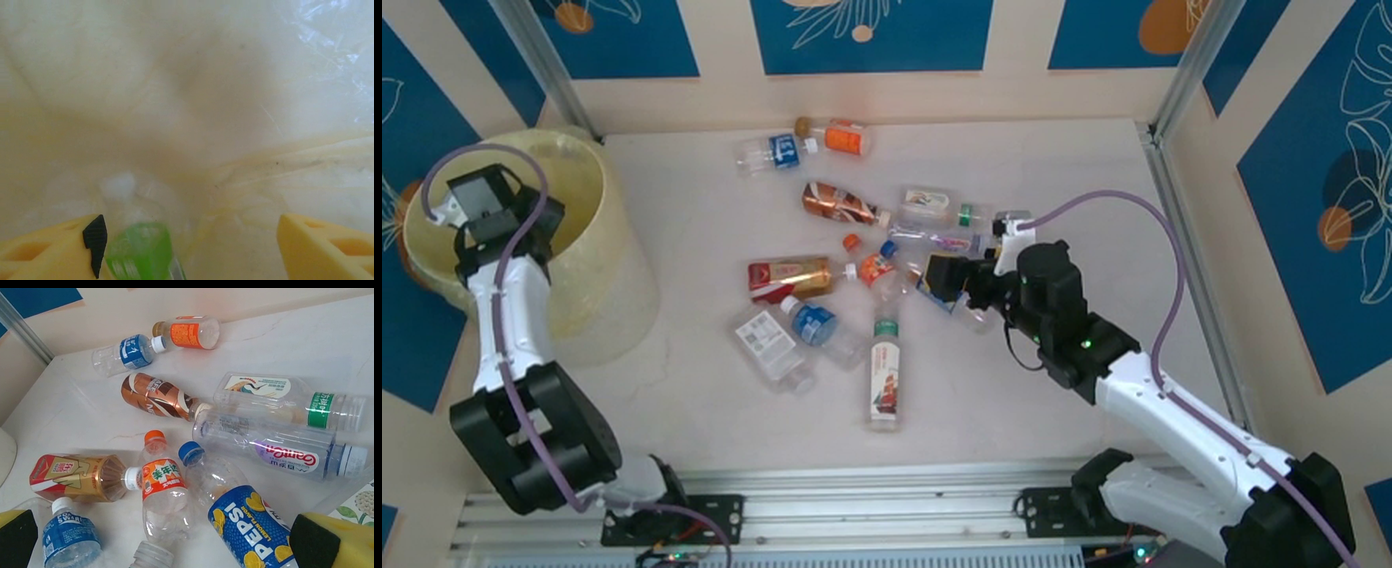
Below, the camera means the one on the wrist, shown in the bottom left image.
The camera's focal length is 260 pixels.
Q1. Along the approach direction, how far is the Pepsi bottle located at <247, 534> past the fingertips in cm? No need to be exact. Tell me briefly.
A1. 9 centimetres or so.

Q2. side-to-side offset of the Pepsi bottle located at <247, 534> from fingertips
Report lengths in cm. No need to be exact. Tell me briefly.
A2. That's 7 centimetres to the right.

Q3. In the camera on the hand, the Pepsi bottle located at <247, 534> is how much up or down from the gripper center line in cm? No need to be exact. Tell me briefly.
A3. Go 11 centimetres down.

